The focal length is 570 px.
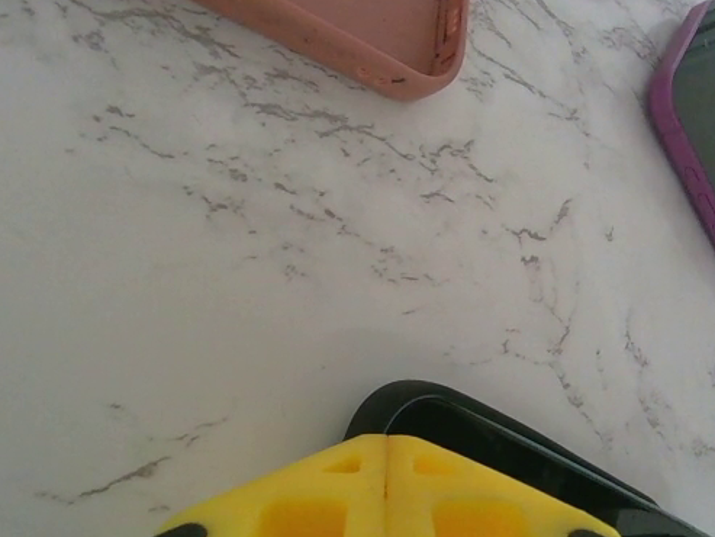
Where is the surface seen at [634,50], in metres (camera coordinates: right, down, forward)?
(0.095, -0.075, 0.192)

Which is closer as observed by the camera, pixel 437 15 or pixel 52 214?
pixel 52 214

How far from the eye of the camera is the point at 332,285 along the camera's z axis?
110 mm

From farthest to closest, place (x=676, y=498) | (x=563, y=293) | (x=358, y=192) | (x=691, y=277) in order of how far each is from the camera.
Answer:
(x=691, y=277)
(x=676, y=498)
(x=563, y=293)
(x=358, y=192)

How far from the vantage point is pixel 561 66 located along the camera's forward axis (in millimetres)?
165

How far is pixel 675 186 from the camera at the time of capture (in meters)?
0.197

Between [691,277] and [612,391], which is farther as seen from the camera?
[691,277]

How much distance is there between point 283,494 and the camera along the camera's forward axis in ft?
0.233

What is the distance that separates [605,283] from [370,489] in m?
0.119

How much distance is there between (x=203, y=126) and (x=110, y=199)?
0.021 meters

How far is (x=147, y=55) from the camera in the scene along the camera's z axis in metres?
0.096

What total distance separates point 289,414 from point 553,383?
3.01 inches

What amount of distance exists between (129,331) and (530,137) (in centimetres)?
11.3

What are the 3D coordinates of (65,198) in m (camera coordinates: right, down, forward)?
(-0.043, -0.010, 0.086)

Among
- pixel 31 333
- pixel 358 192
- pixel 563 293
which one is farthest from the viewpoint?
pixel 563 293

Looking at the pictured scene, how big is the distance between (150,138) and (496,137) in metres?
0.086

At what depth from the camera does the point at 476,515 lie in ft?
0.228

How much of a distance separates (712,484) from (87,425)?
200 mm

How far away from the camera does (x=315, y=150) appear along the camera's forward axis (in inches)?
4.42

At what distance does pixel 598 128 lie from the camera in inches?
6.77

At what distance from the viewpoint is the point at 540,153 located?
15.3 cm

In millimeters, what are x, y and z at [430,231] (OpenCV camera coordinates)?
(16, -8, 127)
